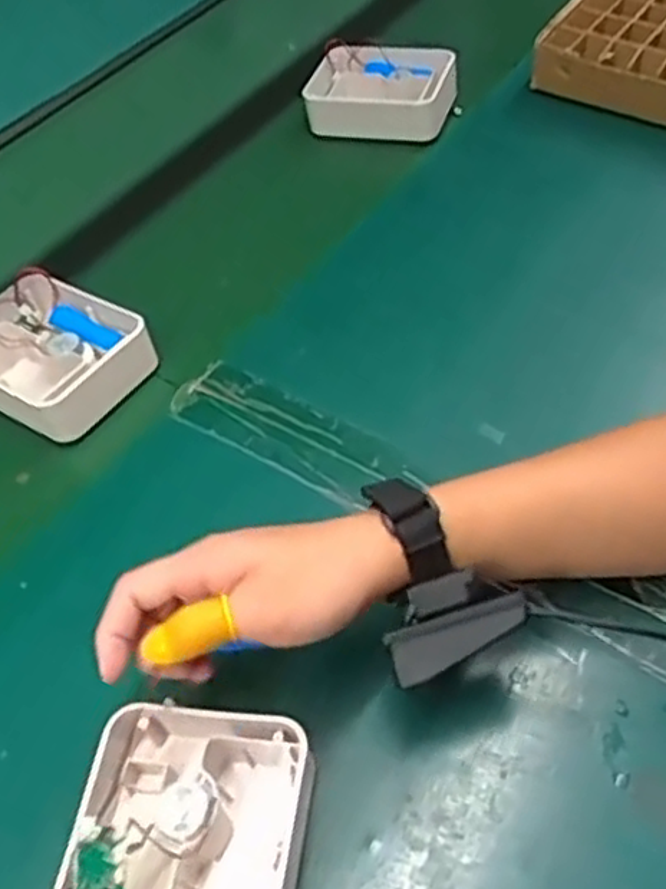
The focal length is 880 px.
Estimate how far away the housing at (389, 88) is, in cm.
83.7
